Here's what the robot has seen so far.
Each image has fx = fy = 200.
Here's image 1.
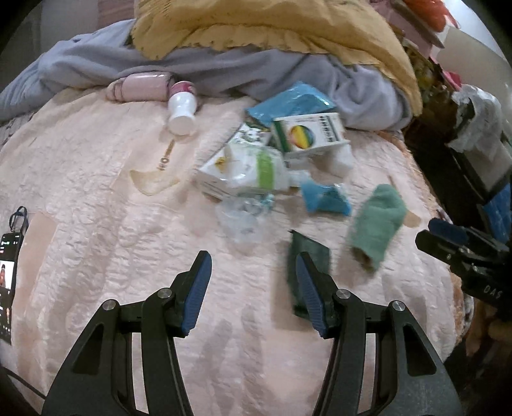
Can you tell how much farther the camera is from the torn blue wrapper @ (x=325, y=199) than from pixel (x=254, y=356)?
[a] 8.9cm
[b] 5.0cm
[a] 8.9cm
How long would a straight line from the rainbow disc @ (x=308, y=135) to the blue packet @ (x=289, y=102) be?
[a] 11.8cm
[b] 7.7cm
[b] 7.7cm
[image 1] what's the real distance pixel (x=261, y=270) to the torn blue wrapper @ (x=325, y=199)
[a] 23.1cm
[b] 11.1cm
[b] 11.1cm
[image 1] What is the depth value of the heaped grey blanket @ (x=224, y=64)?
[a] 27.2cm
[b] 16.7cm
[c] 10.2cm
[a] 27.2cm
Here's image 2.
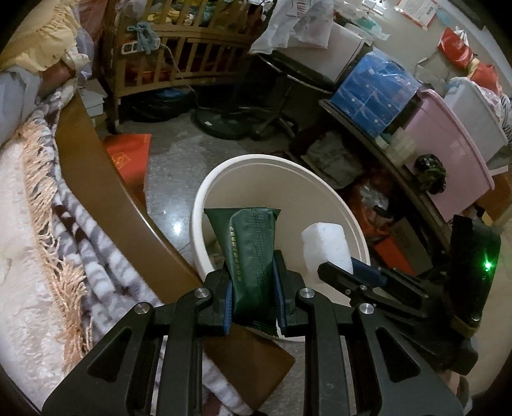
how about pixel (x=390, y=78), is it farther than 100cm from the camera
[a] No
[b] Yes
[a] No
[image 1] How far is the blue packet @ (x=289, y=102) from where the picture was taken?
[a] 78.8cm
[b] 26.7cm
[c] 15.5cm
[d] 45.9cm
[b] 26.7cm
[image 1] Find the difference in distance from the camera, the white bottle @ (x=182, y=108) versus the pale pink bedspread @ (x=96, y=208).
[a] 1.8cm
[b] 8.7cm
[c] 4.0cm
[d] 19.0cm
[b] 8.7cm
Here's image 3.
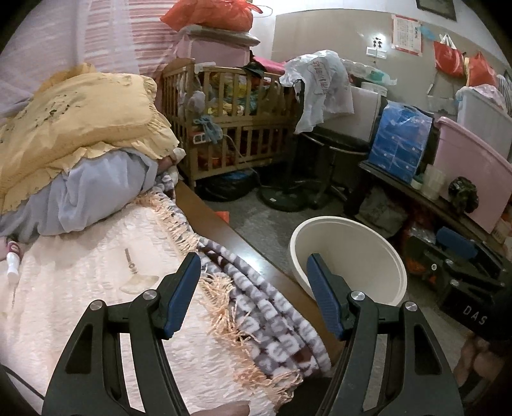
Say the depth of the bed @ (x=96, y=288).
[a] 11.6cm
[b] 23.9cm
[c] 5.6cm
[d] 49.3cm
[b] 23.9cm
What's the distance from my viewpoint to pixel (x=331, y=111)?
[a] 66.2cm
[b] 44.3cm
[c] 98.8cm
[c] 98.8cm
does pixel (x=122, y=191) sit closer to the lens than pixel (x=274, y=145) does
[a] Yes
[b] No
[a] Yes
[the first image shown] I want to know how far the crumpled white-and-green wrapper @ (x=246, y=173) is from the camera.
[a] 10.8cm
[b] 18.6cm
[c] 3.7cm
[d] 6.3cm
[b] 18.6cm
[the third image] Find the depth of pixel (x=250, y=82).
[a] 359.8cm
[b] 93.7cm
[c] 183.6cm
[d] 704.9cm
[b] 93.7cm
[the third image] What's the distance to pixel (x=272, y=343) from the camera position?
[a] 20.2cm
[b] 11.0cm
[a] 20.2cm
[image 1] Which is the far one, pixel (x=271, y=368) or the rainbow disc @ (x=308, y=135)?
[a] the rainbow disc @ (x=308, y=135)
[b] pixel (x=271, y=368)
[a] the rainbow disc @ (x=308, y=135)
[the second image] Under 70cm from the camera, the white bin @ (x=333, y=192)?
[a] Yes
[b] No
[a] Yes
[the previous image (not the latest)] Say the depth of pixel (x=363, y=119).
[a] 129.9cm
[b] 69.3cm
[b] 69.3cm
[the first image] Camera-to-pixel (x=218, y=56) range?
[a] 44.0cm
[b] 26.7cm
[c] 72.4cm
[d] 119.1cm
[b] 26.7cm
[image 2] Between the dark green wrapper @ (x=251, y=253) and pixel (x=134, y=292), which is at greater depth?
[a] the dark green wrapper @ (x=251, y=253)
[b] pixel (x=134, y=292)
[b] pixel (x=134, y=292)
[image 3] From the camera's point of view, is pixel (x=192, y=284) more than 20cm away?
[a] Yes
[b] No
[b] No
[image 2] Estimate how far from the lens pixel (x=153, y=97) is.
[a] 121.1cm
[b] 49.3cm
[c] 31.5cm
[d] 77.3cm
[d] 77.3cm
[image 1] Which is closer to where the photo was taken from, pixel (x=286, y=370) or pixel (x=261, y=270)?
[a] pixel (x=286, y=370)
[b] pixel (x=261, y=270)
[a] pixel (x=286, y=370)
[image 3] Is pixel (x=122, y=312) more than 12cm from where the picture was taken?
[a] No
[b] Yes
[a] No
